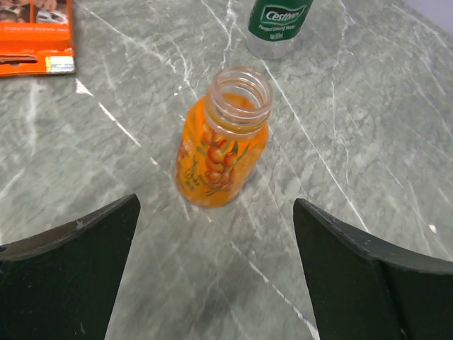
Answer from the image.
With respect to the gripper, is the dark grey-green bottle at x=276, y=20 located on the left or on the right? -> I'm going with right.
What left-right shift would put the TCP in line with the orange bottle at x=224, y=138 in metres? -> Best guess: 0.004 m to the right.
Estimate the distance from the camera to the orange bottle at x=224, y=138. Report lengths in metres. -> It's roughly 0.166 m from the lens.
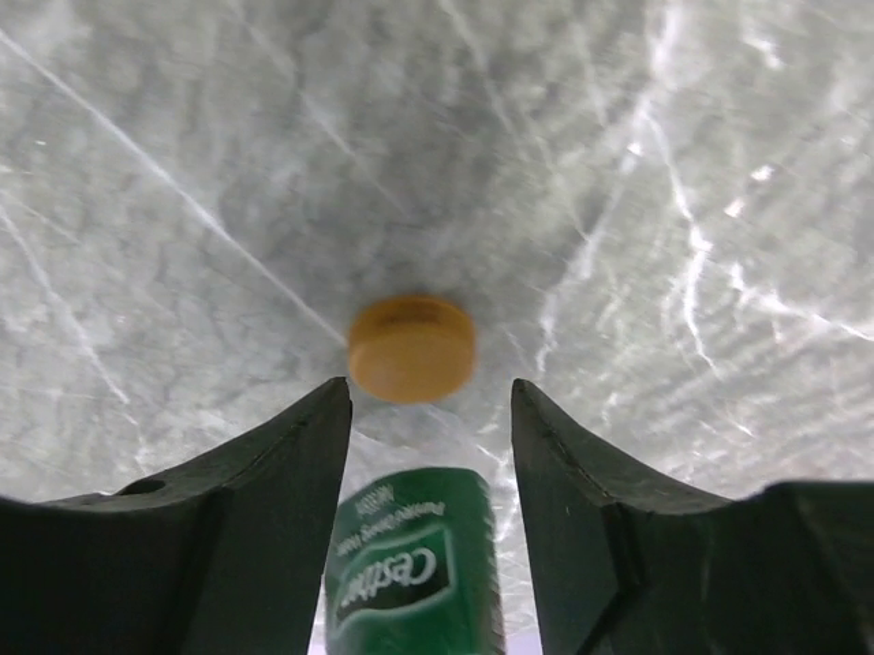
What left-right shift would put the TCP in line with the orange-brown cap at x=411, y=341 in metres? -> Best guess: 0.005 m to the left.
Estimate the distance from the camera to the orange-brown cap at x=411, y=341. Report lengths in metres. -> It's roughly 0.156 m from the lens.
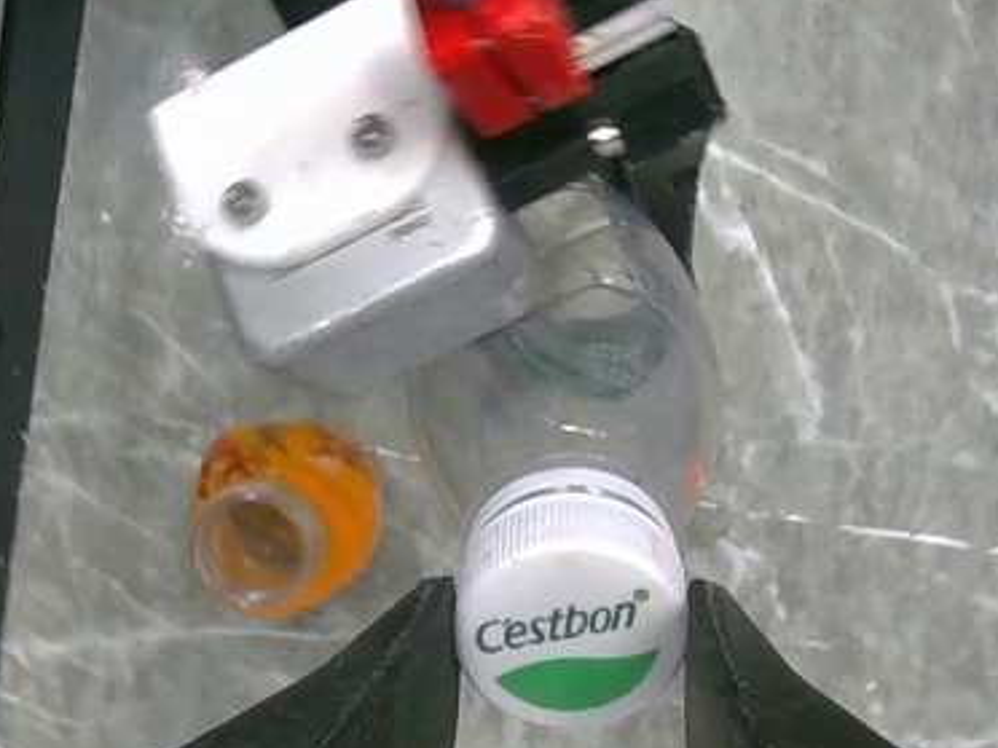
What left-right shift would put the TCP in line with the bottle at x=285, y=494 in metres? -> Best guess: 0.093 m to the left.
Estimate the distance from the camera to the white cap at x=572, y=588. Report lengths in metres. -> It's roughly 0.138 m from the lens.
